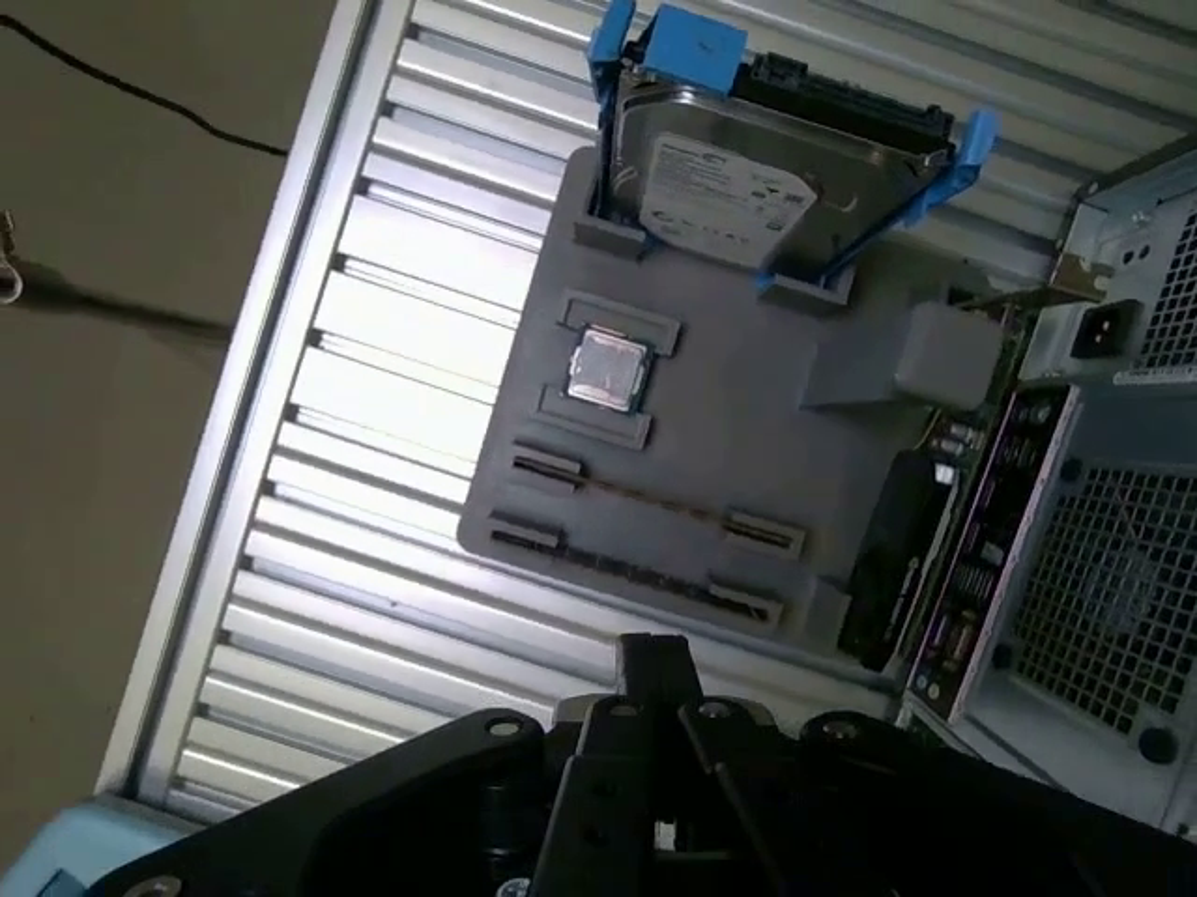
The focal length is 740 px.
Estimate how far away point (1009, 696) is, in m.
0.29
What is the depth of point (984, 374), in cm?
22.6
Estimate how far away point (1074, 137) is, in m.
0.36
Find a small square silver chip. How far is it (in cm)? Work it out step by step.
Position in the image: (608, 365)
Edge pixels: (571, 357), (644, 381)
Apparent size = sqrt((644 - 571)^2 + (381 - 357)^2) = 77 px
Real size ≈ 3.6 cm
Distance = focal length * real size / apparent size = 740 * 3.6 / 77 = 34.6 cm
